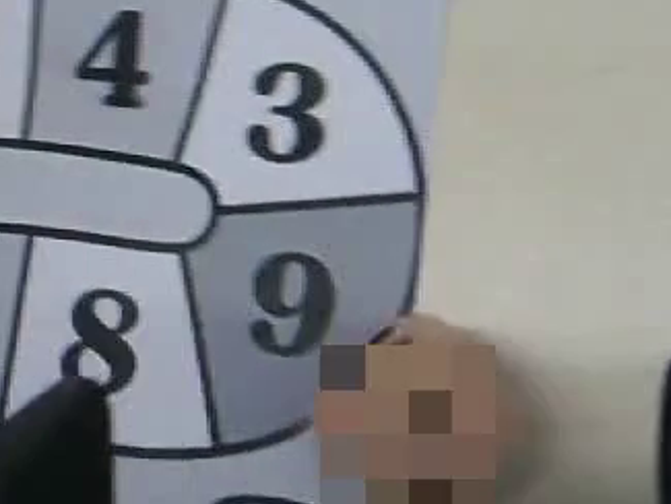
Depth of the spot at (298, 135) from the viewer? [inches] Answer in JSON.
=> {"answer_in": 8.9}
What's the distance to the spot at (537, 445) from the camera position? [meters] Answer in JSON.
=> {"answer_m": 0.203}
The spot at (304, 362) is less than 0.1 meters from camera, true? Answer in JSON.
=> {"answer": false}
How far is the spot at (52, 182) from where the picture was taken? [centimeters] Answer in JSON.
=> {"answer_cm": 24.3}
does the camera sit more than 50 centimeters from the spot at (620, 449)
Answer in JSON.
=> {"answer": false}
